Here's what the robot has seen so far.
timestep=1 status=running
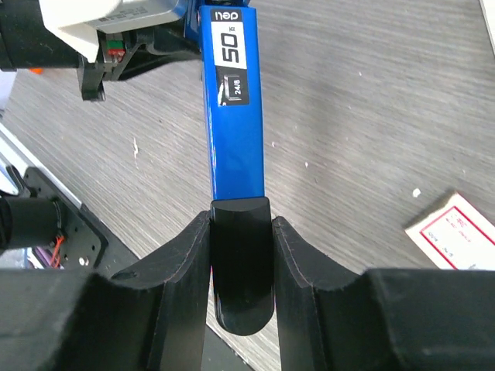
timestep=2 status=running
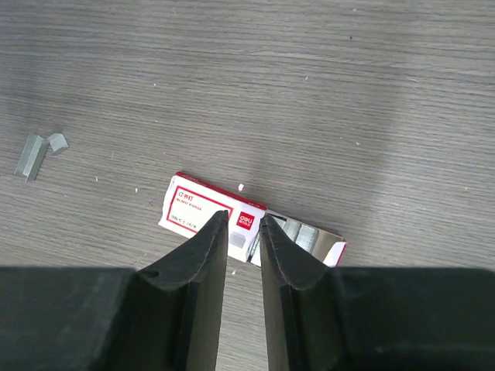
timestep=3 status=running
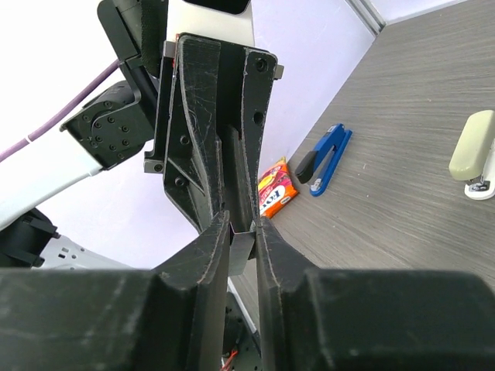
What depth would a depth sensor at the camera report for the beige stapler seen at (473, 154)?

32.1 centimetres

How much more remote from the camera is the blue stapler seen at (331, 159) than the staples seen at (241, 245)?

43.0 centimetres

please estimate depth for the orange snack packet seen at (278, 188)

65.6 centimetres

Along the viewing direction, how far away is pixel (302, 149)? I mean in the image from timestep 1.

24.4 centimetres

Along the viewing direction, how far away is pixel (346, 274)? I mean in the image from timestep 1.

7.6 centimetres

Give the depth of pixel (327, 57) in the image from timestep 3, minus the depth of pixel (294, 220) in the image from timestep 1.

52.1 centimetres

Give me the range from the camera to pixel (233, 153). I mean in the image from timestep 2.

20.9 centimetres

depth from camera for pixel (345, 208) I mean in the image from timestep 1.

22.5 centimetres

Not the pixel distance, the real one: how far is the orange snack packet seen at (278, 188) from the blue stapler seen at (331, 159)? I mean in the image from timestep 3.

13.4 centimetres

